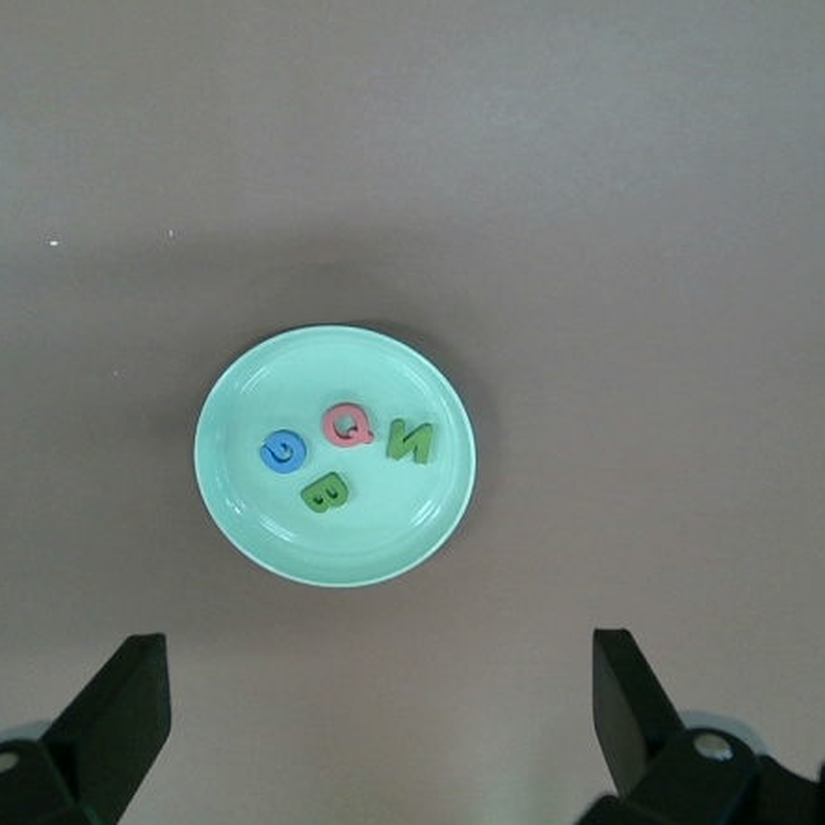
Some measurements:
Input: Could you tell me how far to the left or right the mint plate at 257,500 is from the fingers? Give it in mm. Count right as positive.
Output: -114
Input: How much farther forward along the tool axis is the mint plate at 257,500 than the fingertips? Give it in mm.
Output: 370
